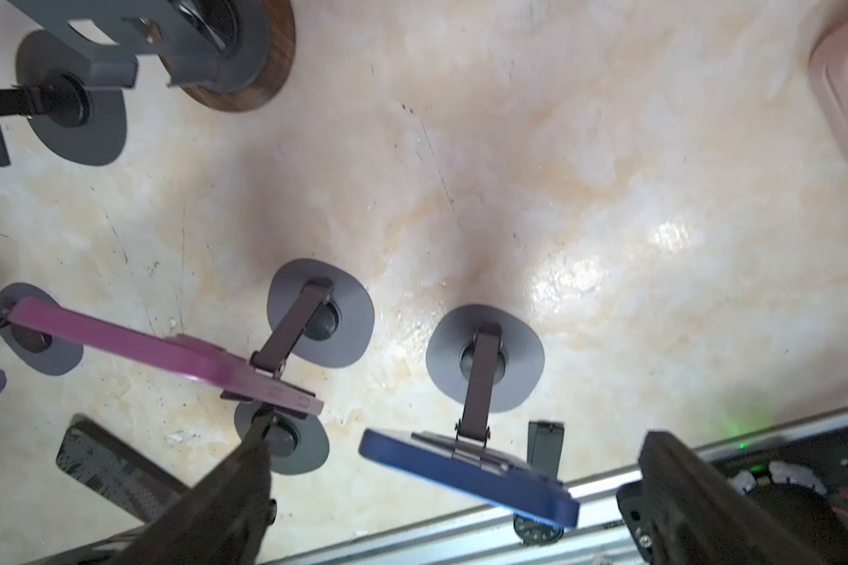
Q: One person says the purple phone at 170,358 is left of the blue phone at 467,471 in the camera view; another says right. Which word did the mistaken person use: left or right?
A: Right
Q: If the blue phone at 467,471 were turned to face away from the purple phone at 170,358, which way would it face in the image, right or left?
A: Right
